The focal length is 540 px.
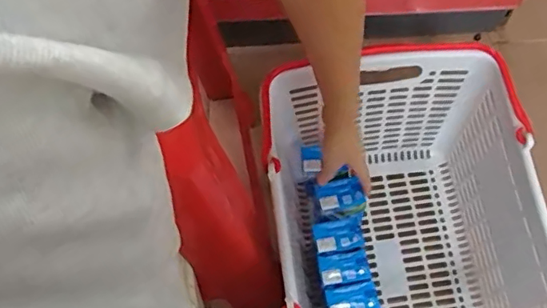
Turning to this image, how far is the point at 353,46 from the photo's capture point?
0.456 metres

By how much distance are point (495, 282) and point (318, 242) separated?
266mm

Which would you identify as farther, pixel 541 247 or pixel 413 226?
pixel 413 226

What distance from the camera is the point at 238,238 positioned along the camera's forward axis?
0.561 meters

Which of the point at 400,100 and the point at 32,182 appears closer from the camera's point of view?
the point at 32,182

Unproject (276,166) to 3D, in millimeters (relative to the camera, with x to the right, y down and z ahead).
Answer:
(7, 15, 595)

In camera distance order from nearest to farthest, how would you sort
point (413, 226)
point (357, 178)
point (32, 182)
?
point (32, 182) → point (357, 178) → point (413, 226)

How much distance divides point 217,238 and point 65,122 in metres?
0.342

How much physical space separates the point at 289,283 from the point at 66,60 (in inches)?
16.09

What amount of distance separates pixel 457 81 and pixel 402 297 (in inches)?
12.14

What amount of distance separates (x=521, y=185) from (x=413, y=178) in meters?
0.227

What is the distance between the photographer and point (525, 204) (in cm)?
58.6

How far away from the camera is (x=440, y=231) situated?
76.6 centimetres

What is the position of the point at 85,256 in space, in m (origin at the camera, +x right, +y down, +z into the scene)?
(-0.082, 0.047, 0.249)

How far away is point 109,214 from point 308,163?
1.656ft

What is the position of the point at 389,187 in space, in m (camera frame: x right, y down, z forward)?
(0.182, 0.053, 0.806)

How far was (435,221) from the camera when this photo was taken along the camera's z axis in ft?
2.543

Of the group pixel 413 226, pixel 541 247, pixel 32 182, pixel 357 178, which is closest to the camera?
pixel 32 182

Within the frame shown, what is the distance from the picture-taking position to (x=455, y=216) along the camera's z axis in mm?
770

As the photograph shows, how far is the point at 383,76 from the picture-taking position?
0.679m

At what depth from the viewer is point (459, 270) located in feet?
2.411

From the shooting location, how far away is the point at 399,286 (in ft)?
2.430
